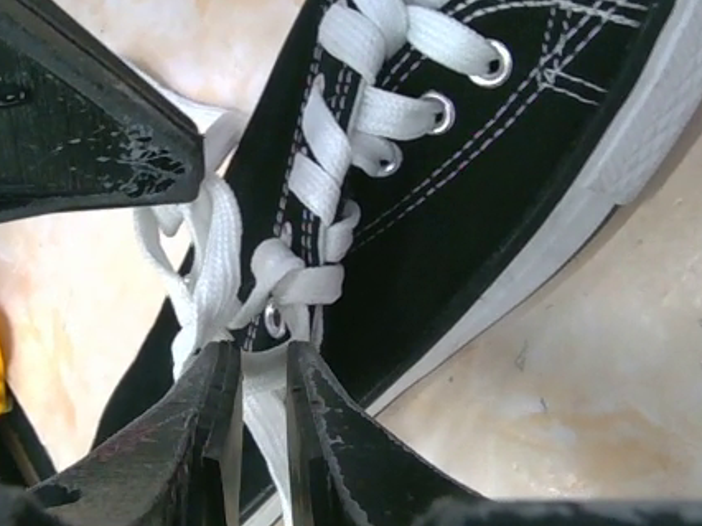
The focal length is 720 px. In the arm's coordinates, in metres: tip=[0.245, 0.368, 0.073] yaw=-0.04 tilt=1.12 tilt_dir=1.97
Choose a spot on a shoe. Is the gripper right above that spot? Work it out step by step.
Shoe: at (503, 51)
Where the gripper would land: (266, 356)
Gap right in the image ≈ 0.046 m
Gap up in the image ≈ 0.060 m
Image right, in the arm's axes = (cos(yaw), sin(yaw)) = (cos(-0.04), sin(-0.04)) = (0.999, -0.040)
Image up, in the arm's axes = (-sin(yaw), cos(yaw)) = (0.040, 0.999)
Move = gap right × image right + gap up × image up = 0.046 × (0.999, -0.040) + 0.060 × (0.040, 0.999) = (0.048, 0.058) m
Target = tip + move = (0.245, 0.368) + (0.048, 0.058) = (0.293, 0.426) m
Length of the move = √(0.048² + 0.058²) = 0.075 m
Lined up (within 0.02 m)? 0.075 ≥ 0.02, so no
